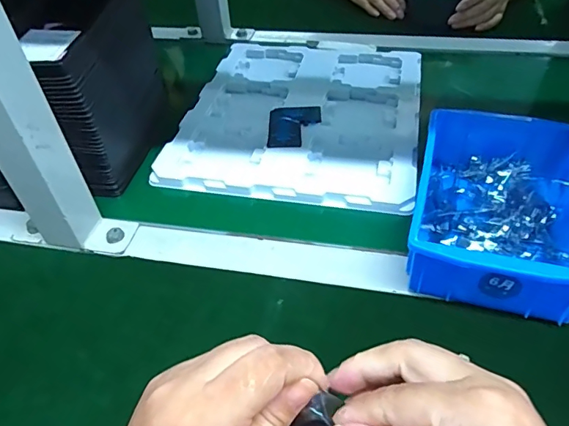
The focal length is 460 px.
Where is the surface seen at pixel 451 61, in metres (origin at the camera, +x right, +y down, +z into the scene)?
(0.255, -0.232, 0.713)

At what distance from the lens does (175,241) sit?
1.446 feet

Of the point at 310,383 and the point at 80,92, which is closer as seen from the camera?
the point at 310,383

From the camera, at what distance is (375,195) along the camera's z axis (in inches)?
18.05

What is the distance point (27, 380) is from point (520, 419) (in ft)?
1.08

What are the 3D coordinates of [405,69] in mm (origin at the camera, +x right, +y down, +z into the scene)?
(167, -199, 641)

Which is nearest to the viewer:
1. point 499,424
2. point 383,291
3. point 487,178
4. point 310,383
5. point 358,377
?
point 499,424

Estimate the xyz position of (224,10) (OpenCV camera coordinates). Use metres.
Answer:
(-0.097, -0.325, 0.744)

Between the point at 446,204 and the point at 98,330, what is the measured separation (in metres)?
0.33

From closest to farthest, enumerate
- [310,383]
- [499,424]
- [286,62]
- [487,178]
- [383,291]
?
1. [499,424]
2. [310,383]
3. [383,291]
4. [487,178]
5. [286,62]

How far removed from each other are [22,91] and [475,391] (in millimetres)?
358

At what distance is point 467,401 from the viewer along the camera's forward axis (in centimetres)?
17.8

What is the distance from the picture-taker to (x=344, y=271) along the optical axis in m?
0.41

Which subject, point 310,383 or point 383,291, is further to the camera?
point 383,291

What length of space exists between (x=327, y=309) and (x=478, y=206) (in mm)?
178

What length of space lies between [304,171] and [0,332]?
31.0cm

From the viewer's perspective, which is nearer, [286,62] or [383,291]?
[383,291]

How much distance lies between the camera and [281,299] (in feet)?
1.26

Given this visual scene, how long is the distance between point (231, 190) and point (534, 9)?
62.9 centimetres

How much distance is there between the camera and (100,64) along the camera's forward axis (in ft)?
1.39

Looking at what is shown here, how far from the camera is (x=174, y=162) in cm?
51.8

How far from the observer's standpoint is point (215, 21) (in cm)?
74.5

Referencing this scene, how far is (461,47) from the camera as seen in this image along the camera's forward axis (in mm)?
710
